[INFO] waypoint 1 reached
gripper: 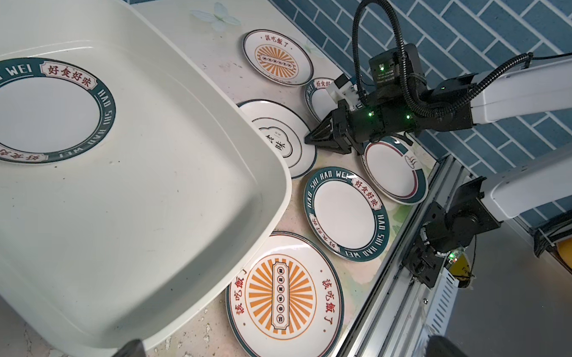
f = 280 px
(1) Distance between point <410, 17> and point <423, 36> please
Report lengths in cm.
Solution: 5.2
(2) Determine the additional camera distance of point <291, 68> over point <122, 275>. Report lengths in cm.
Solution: 37.4
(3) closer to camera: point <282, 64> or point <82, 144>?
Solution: point <82, 144>
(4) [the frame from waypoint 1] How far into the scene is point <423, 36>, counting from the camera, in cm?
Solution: 69.4
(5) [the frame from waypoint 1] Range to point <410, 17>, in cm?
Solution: 69.3
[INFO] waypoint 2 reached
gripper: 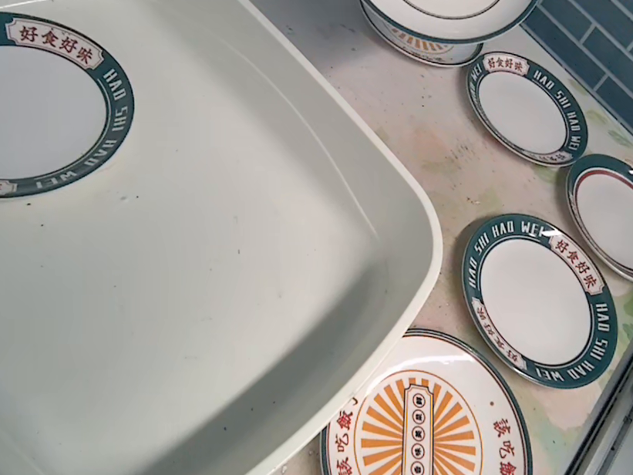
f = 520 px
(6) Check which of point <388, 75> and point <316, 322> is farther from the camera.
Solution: point <388, 75>
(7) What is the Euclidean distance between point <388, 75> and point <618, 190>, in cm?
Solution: 32.3
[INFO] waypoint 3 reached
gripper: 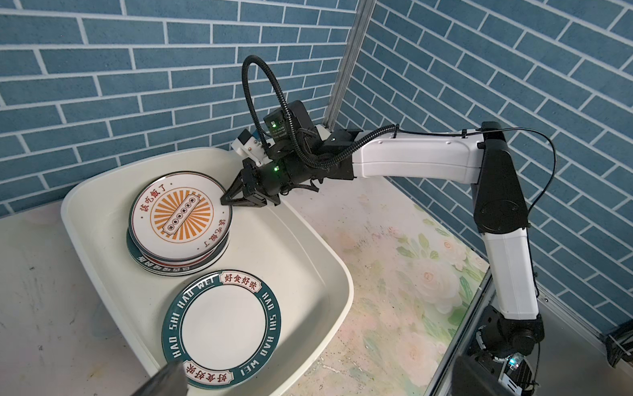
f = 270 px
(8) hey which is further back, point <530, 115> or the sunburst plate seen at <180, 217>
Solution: point <530, 115>
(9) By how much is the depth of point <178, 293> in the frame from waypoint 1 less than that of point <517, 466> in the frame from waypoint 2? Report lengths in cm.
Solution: 6.2
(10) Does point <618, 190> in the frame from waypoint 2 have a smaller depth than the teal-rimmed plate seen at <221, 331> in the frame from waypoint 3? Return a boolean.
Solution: False
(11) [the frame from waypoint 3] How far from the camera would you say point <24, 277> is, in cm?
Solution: 42.3
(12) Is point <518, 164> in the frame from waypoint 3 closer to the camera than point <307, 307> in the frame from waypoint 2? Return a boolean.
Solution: False
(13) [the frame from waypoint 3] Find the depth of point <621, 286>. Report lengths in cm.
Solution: 63.3
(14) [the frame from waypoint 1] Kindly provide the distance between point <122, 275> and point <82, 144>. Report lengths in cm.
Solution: 18.3
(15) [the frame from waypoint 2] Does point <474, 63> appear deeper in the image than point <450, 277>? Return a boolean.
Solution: True
